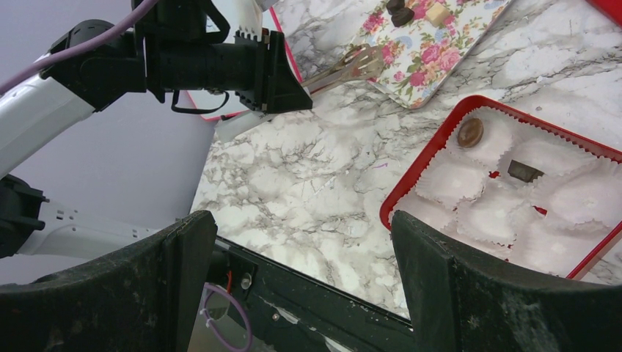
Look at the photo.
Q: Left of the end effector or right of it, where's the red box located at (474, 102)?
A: right
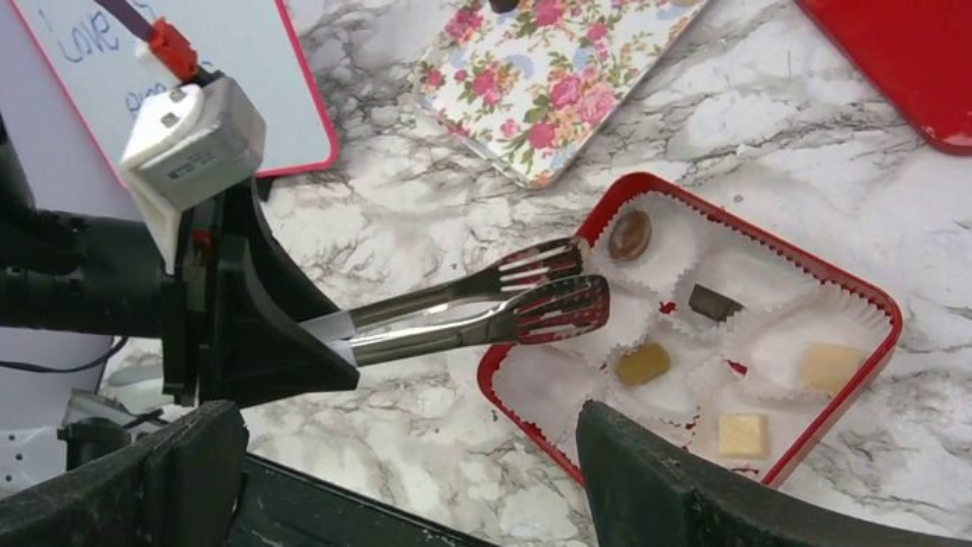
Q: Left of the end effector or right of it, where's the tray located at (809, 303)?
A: right
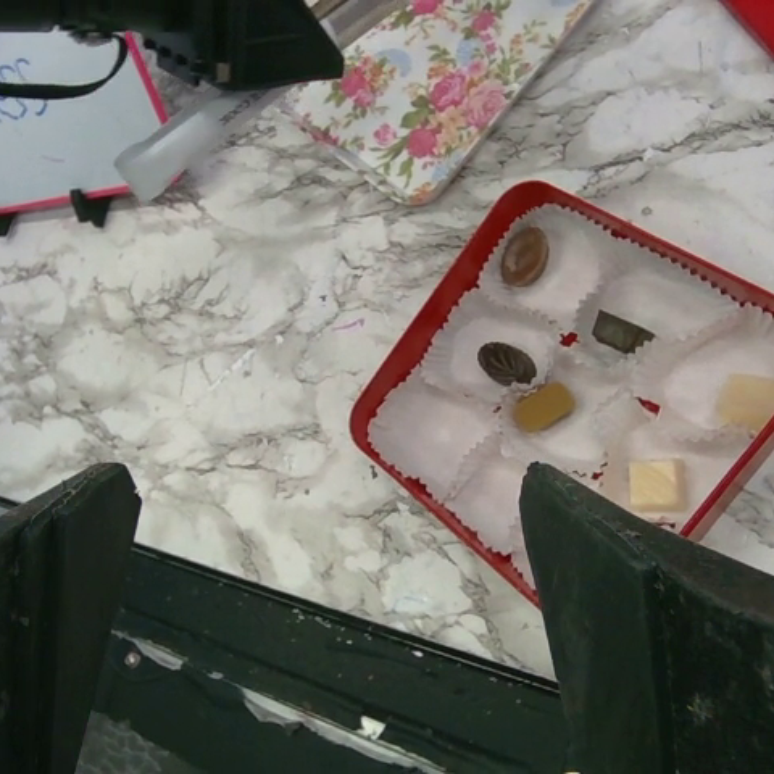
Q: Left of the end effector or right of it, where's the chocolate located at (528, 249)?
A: right
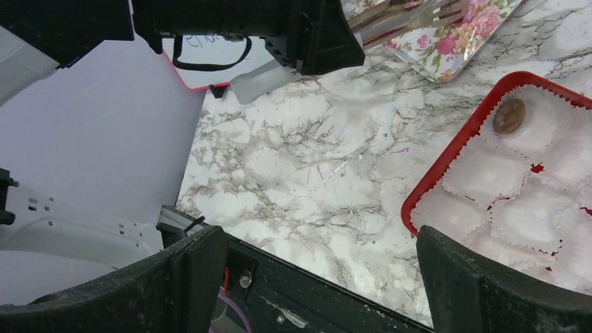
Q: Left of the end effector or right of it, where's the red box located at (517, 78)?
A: right
